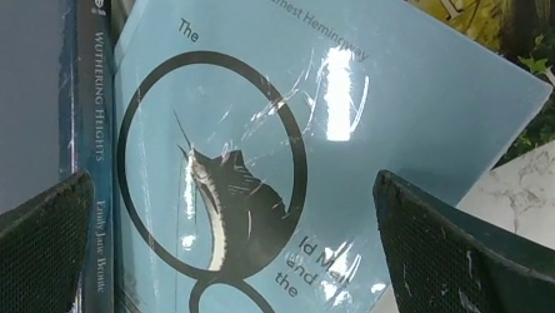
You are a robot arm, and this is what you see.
If I push the navy book located at (21,60) from its right side, will it move toward the centre or away from the centre of the photo?
[a] away from the centre
[b] toward the centre
[a] away from the centre
Suppose the navy book located at (21,60) moved straight down the image without any sideways drift. Would it end up in the left half of the frame?
[a] no
[b] yes
[b] yes
